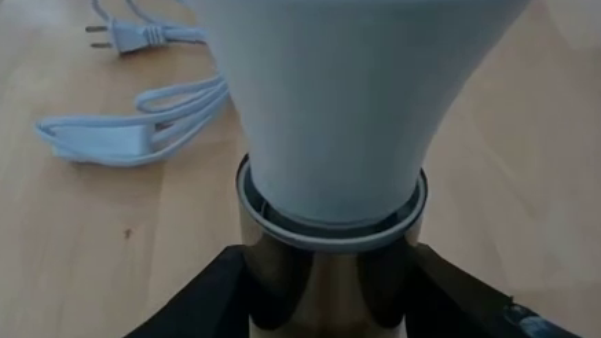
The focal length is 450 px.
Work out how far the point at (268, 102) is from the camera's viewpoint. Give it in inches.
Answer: The camera is 2.5 inches from the point at (268, 102).
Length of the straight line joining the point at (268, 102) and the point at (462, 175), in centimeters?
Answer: roughly 20.0 centimeters
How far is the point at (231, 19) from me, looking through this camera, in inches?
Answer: 2.2 inches from the camera.
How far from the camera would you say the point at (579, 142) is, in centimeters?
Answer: Estimated at 24.6 centimeters.
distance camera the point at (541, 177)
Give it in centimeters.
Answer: Roughly 23.5 centimeters.
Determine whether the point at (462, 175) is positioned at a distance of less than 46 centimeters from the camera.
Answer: yes
